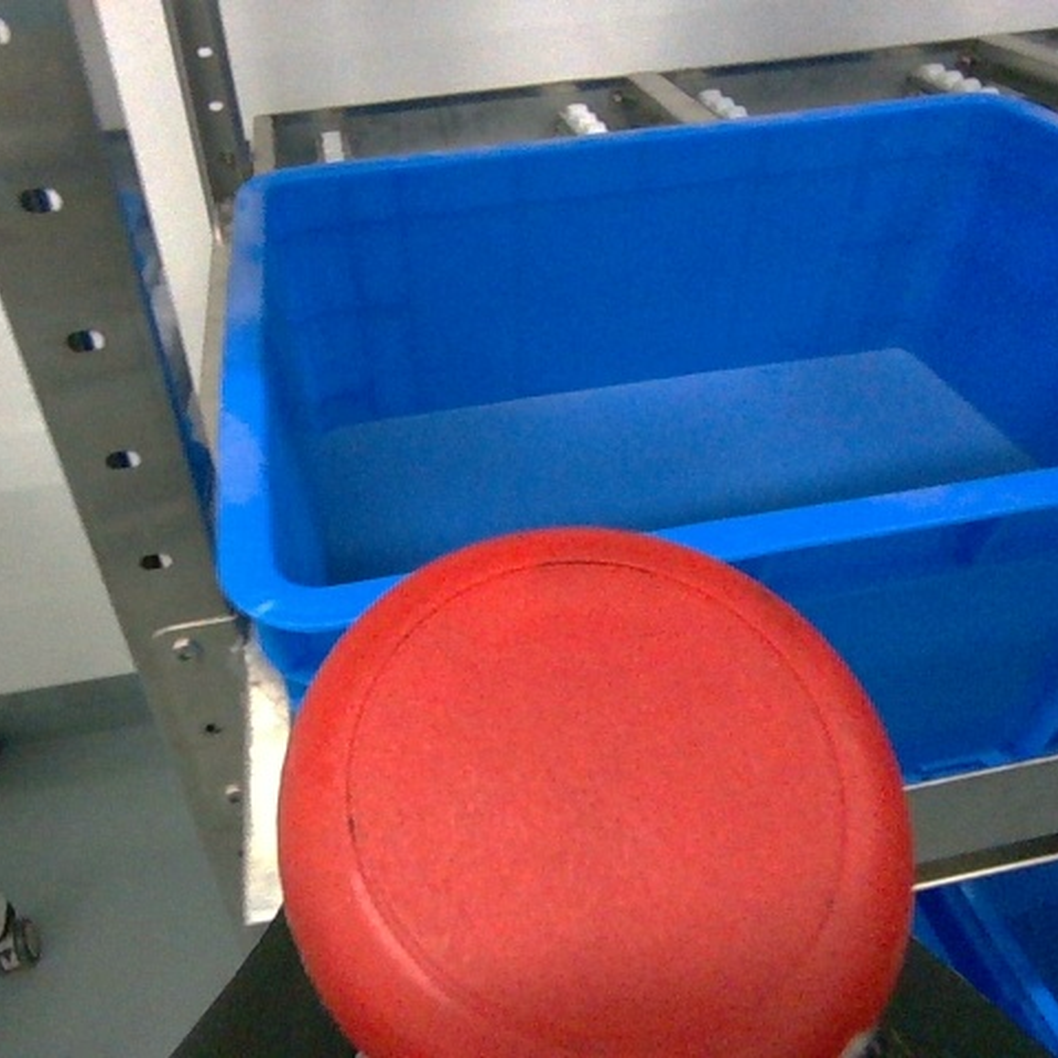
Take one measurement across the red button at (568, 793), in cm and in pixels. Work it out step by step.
Physical size ≈ 4.6 cm
Endpoints: (281, 793), (904, 793)
Apparent size = 904 − 281 = 623 px
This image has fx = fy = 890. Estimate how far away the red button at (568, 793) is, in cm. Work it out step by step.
Distance from the camera = focal length × physical size ÷ apparent size = 890 × 4.6 ÷ 623 = 6.6 cm
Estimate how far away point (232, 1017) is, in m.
0.067
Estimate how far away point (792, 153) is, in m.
0.487
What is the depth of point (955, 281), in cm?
52.6
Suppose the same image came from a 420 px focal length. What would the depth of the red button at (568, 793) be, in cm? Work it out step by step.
Distance from the camera = focal length × physical size ÷ apparent size = 420 × 4.6 ÷ 623 = 3.1 cm
